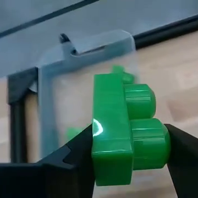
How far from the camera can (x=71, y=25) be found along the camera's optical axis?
5.251ft

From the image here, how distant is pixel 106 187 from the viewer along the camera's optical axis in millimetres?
259

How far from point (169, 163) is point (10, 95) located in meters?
0.318

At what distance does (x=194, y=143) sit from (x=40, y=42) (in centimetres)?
172.8

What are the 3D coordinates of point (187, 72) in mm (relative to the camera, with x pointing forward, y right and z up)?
(287, 147, 43)

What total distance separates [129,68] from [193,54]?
11.1 cm

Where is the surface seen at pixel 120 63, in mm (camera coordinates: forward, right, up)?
(325, 39, 66)

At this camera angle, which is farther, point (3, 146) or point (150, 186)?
point (3, 146)

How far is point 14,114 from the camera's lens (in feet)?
1.057

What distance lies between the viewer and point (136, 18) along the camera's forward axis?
1462 millimetres

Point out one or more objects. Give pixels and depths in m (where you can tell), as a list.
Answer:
- green brick (122,134): 0.083 m
- clear tray (83,55)

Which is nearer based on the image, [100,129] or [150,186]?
[100,129]

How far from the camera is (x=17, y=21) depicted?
1.809 meters

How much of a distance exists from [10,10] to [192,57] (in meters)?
2.116

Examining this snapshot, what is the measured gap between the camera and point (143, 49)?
1.065 ft

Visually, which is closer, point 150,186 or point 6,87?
point 150,186

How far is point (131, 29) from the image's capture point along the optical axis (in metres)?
1.417

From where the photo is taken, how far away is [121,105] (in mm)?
99
